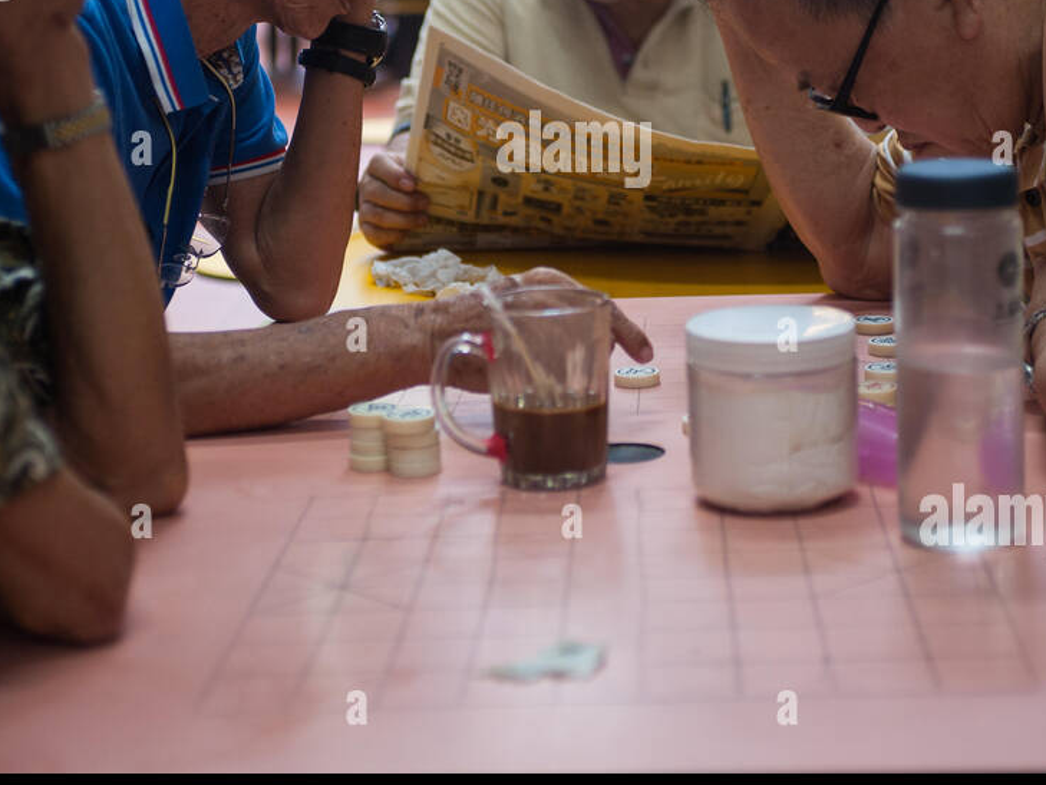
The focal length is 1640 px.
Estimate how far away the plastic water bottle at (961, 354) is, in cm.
123.1
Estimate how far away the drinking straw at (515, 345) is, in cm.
139.6
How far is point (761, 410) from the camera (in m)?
1.304
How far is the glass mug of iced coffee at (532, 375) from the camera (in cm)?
140.8
